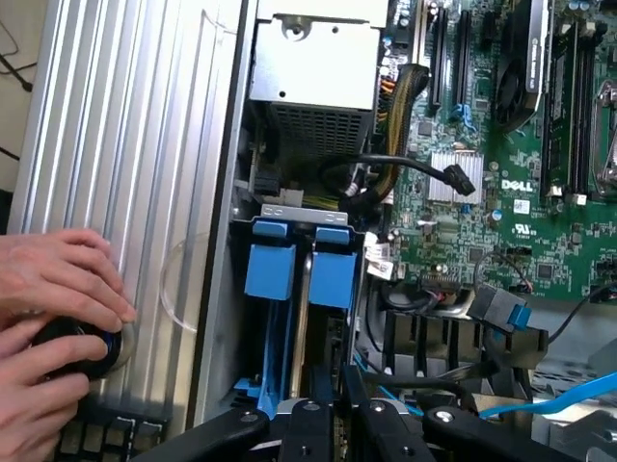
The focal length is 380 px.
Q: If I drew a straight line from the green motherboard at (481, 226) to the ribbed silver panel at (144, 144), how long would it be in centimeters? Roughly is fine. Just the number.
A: 33
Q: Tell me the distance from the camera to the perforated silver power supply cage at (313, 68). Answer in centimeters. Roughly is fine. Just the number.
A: 19
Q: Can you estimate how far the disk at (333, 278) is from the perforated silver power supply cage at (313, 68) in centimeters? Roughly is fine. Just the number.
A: 11
